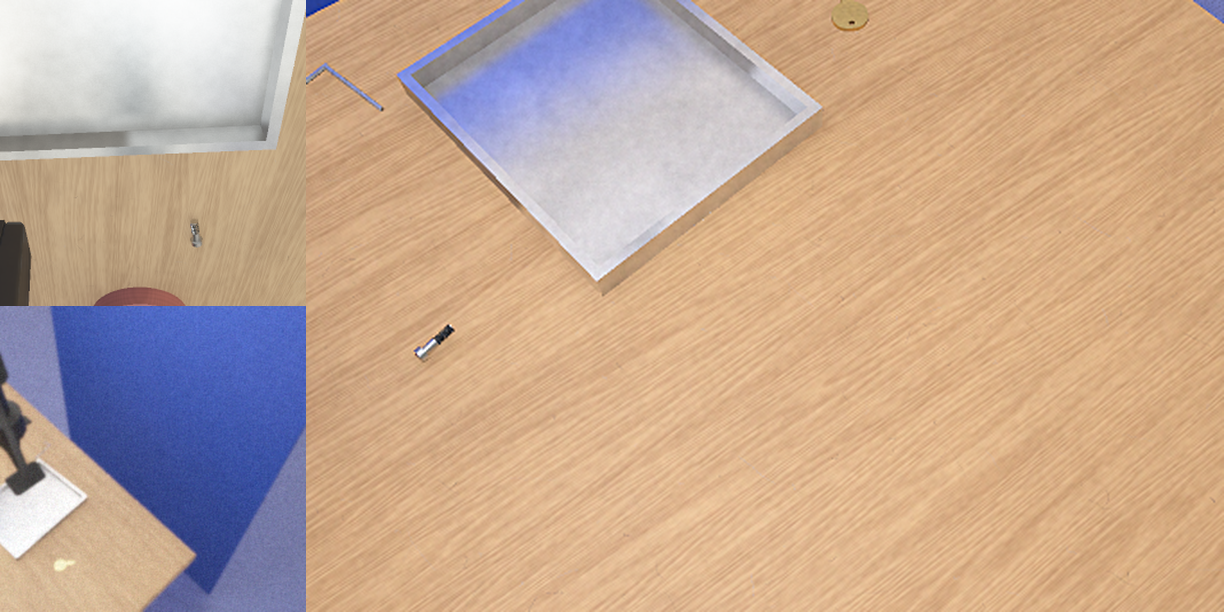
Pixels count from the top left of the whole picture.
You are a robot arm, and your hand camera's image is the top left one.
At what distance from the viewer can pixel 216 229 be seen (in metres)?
0.342

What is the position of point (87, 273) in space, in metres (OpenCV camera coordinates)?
(-0.056, 0.103, 0.373)

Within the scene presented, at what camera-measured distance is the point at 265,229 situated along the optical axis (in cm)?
34.4

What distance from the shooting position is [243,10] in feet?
0.760

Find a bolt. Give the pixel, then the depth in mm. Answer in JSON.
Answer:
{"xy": [195, 233], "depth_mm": 333}

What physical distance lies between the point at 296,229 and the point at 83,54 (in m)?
0.211

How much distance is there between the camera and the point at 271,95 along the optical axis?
0.253 metres

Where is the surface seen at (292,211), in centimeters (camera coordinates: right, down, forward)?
(10.1, 4.3, 33.2)

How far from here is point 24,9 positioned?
22.5 cm

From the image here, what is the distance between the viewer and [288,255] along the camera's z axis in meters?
0.364

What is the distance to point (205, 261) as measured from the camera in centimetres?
36.7

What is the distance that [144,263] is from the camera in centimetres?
36.6

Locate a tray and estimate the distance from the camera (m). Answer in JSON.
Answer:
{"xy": [77, 16], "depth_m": 0.228}
